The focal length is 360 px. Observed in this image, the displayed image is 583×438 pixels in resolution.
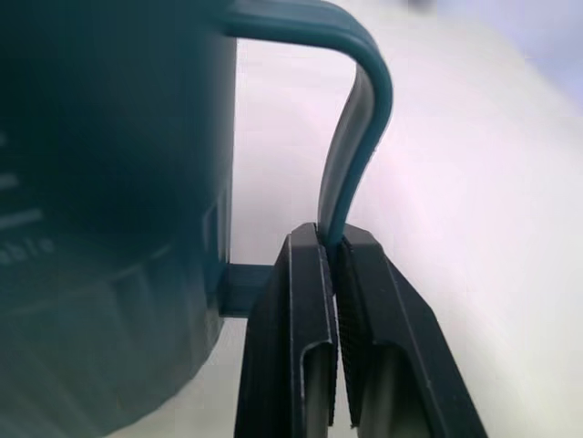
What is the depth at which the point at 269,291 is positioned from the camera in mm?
69

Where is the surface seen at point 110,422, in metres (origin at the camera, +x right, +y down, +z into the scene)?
(-0.044, 0.051, 0.089)

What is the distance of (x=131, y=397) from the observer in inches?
3.42

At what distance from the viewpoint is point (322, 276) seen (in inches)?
2.64

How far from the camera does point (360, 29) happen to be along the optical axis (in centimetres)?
5.9

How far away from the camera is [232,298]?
9.1cm

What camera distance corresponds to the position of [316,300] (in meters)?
0.063

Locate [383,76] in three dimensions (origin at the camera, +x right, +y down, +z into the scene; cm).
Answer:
(1.6, -2.3, 5.9)

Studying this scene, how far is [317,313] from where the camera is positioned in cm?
6.1

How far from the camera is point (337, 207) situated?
7.4 cm

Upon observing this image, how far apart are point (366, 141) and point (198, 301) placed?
0.050 metres

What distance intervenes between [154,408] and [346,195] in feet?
0.242

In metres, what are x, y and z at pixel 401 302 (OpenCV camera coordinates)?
(0.020, 0.015, 0.064)

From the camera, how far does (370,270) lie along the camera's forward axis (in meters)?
0.068
